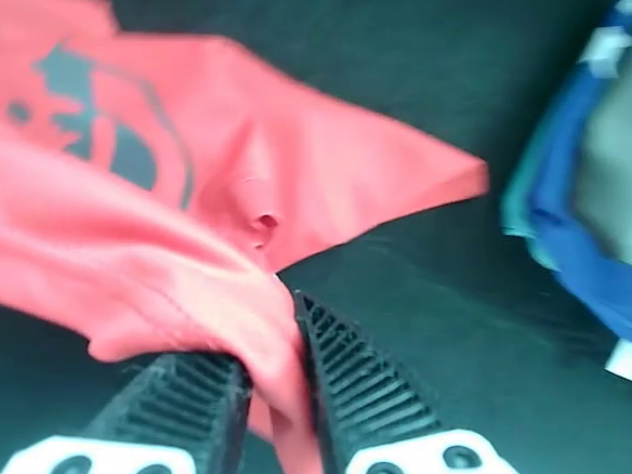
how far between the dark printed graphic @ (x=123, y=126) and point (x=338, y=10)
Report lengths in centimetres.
11.9
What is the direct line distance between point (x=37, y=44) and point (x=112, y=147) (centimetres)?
5.6
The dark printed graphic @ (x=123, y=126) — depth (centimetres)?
22.4
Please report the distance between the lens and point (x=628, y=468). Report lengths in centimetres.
28.4
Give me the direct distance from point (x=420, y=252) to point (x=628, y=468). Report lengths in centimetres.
18.0
